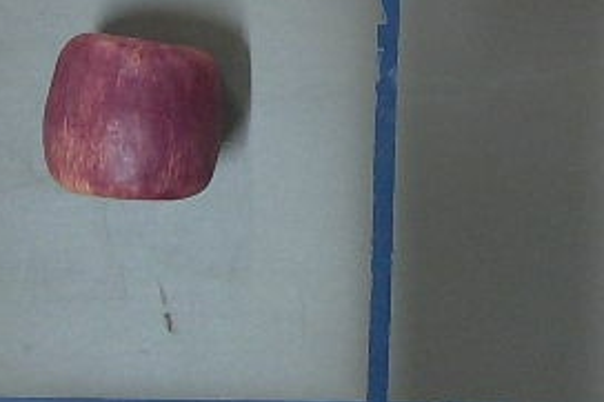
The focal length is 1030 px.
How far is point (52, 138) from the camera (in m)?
0.43
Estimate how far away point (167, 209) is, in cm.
49.4
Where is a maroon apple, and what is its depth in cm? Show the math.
Position in the image: (136, 105)
Opposite edges: (45, 108), (223, 130)
Size in pixels = √((223 − 45)² + (130 − 108)²) = 179 px
Actual size ≈ 7.6 cm
Depth = focal length × actual size ÷ size in pixels = 1030 × 7.6 ÷ 179 = 43.7 cm
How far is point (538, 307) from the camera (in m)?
0.50
